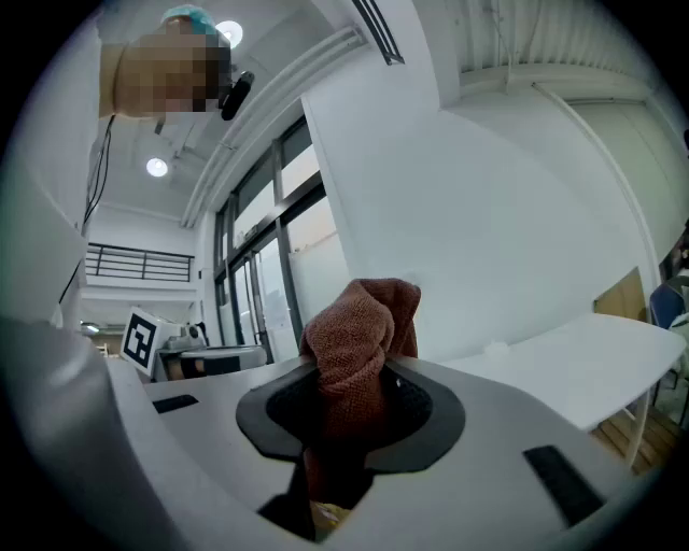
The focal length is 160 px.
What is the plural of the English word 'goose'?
Geese
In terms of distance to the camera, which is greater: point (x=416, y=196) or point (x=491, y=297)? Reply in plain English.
Point (x=416, y=196) is farther.
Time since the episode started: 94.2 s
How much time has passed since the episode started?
94.2 s
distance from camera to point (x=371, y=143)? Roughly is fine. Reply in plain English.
Looks like 112 cm.
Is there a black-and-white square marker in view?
Yes, a black-and-white square marker is visible on the left side.
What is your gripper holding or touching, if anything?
It appears to be holding a bunched reddish-brown cloth.
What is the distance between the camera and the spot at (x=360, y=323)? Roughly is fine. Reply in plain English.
It's 8 cm away.
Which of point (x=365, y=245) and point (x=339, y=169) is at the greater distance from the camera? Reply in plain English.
The more distant is point (x=339, y=169).
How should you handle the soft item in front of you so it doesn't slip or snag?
Keep a gentle but firm grip on a thick fold, and lift slowly so that no loose part catches.
